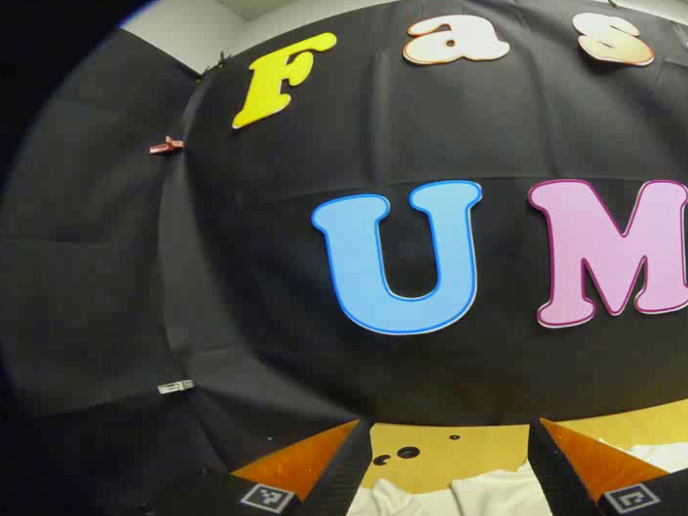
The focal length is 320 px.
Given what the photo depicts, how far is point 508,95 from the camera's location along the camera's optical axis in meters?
0.478

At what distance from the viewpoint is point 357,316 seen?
631mm

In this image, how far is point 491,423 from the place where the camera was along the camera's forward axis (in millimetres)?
599

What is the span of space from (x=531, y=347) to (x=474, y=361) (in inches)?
4.84

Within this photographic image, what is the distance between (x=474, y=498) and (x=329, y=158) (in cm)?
79.9

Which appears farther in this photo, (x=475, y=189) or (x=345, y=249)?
(x=345, y=249)

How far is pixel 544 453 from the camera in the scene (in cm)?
8.5

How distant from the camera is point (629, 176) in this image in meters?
0.377

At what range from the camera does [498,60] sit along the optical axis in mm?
484

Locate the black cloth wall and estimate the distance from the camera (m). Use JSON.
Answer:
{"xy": [268, 320], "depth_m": 0.756}

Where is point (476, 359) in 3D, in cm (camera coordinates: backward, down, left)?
(-56.1, 23.6, -26.2)

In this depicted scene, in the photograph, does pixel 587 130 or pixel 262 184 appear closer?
pixel 587 130

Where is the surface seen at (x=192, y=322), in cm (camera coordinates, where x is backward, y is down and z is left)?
(-74.3, 17.0, 41.4)

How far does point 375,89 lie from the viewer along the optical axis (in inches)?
23.31

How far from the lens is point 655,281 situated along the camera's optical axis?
0.362 m

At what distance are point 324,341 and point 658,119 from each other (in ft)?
3.102

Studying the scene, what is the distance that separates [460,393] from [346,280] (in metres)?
0.385

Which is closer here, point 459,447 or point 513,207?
point 513,207
